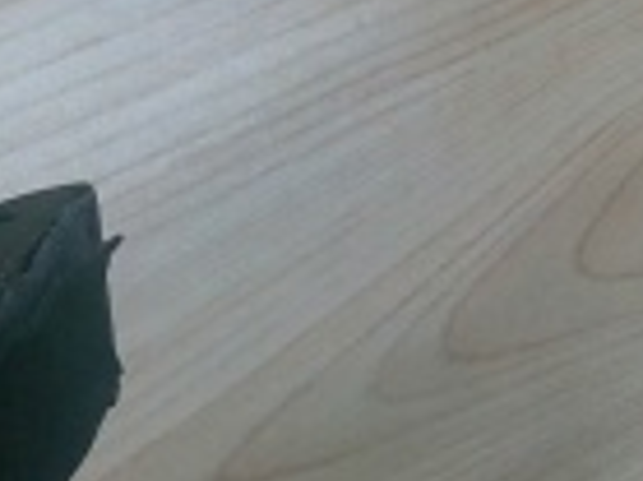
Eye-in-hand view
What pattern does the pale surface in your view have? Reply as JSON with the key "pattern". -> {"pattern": "wood grain"}
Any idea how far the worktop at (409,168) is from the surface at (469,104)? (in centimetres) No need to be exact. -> 2 centimetres.
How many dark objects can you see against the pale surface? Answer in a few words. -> Just one
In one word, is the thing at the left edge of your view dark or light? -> Dark
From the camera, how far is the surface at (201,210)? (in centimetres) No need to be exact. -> 19 centimetres.
